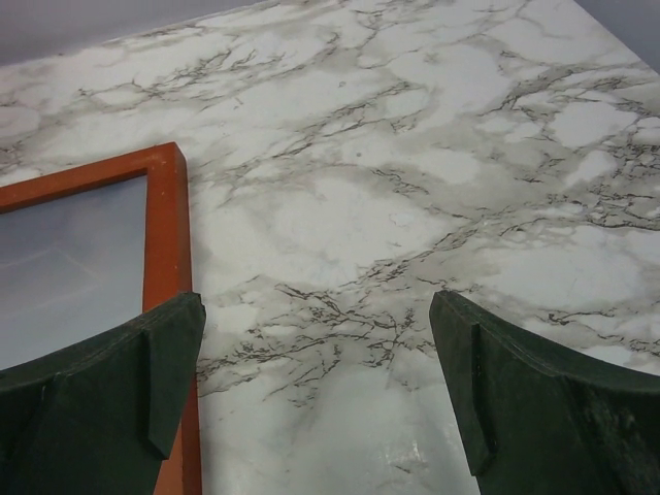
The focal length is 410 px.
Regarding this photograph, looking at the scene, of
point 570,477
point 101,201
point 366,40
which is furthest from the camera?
point 366,40

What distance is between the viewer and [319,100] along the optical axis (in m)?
0.326

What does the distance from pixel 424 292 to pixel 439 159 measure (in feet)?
0.335

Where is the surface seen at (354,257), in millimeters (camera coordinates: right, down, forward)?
(13, 4, 239)

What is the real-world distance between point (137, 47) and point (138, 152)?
195 mm

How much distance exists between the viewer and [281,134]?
30.8cm

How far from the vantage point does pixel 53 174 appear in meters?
0.288

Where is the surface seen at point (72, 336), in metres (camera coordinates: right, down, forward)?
(-0.146, 0.049, 0.225)

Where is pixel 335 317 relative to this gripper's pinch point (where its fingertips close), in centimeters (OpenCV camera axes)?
(0.8, 1.7, 7.1)

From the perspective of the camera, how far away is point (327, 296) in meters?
0.227

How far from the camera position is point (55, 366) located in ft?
0.269

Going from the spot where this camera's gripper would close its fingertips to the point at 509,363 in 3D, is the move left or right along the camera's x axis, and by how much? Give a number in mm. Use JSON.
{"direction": "right", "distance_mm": 44}

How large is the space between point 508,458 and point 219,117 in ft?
1.035

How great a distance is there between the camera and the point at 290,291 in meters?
0.232

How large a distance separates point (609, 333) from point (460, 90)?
0.669ft

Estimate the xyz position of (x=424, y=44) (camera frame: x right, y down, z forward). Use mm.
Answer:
(80, -179, 351)

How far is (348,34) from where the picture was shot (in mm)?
376

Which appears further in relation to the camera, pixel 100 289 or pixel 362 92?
pixel 362 92

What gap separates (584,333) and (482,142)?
14.2 centimetres

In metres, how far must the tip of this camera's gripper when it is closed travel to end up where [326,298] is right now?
0.078

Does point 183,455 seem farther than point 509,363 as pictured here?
Yes

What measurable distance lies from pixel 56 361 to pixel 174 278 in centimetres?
14.2

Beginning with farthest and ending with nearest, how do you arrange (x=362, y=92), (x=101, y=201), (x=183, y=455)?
(x=362, y=92), (x=101, y=201), (x=183, y=455)

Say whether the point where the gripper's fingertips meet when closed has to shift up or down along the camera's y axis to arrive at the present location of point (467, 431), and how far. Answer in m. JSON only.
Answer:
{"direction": "down", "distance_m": 0.032}

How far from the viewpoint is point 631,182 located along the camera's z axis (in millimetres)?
244

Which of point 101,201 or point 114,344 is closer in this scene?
point 114,344

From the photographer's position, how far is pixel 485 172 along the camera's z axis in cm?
26.3
